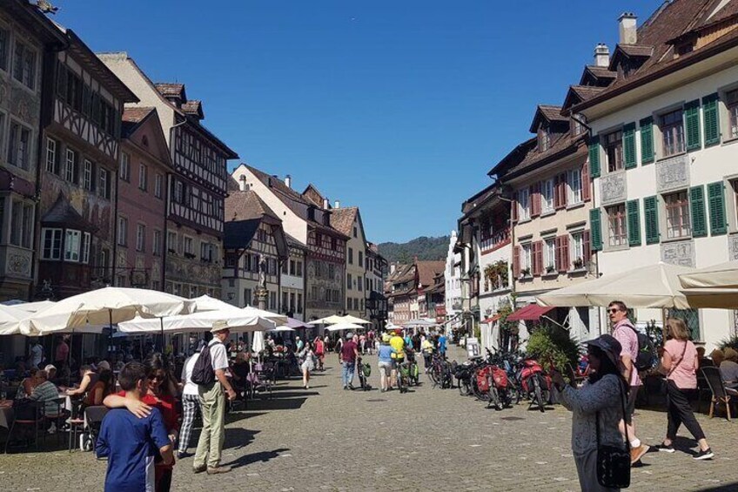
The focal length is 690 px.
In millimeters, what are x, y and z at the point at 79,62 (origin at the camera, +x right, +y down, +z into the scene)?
(-10751, -6822, 25703)

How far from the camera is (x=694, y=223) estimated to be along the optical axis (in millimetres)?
22141

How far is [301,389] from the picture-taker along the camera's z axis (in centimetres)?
2267

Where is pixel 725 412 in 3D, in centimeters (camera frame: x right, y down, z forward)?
(670, 313, 1301)

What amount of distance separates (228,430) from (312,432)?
5.60 feet

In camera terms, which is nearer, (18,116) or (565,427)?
(565,427)

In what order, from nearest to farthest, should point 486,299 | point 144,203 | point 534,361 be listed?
point 534,361, point 144,203, point 486,299

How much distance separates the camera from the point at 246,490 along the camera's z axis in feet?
26.0

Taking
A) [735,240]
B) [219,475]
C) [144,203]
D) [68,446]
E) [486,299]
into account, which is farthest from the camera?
[486,299]

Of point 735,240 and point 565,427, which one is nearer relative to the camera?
point 565,427

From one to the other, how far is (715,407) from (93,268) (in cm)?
2178

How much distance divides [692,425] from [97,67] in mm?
24975

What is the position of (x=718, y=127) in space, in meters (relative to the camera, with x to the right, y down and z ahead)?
(10.75, -3.64, 21.28)

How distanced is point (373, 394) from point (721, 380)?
404 inches

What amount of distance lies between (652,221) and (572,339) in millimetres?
9491

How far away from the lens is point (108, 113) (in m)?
28.9

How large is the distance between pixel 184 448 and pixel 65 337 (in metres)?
14.7

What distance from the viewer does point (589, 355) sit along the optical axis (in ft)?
15.9

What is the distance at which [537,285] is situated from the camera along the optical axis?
1260 inches

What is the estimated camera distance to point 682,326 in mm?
9469

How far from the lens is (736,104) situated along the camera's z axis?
20.8m

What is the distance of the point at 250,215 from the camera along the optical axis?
51375 millimetres

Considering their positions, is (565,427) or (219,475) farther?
(565,427)
